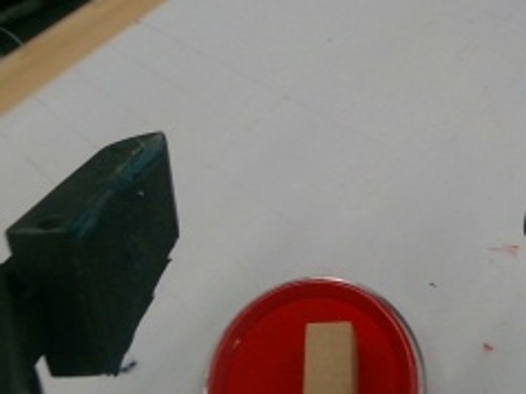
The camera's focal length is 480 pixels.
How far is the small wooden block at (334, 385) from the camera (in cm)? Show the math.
True size ≈ 1.6 cm
Opposite edges: (303, 385), (356, 385)
Size in the image = 356 - 303 = 53 px
Distance from the camera = focal length * true size / size in the image = 480 * 1.6 / 53 = 14.5 cm
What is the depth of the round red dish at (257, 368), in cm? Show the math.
True size ≈ 7.6 cm
Opposite edges: (211, 368), (421, 368)
Size in the image = 421 - 211 = 210 px
Distance from the camera = focal length * true size / size in the image = 480 * 7.6 / 210 = 17.4 cm
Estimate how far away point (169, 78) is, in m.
0.30
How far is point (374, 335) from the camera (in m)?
0.18
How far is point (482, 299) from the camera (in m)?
0.19
